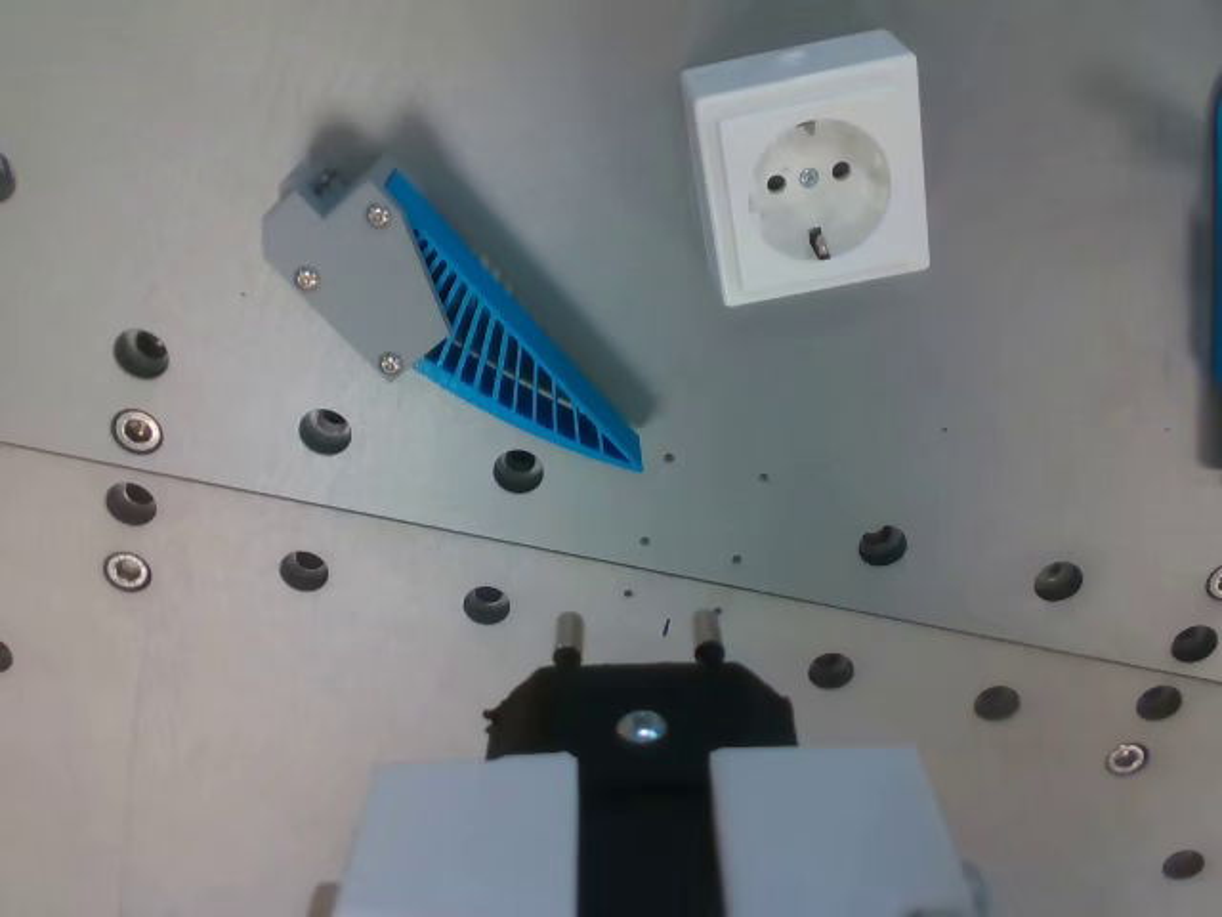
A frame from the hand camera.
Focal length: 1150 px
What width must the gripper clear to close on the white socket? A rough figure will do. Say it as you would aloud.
Sixty-three millimetres

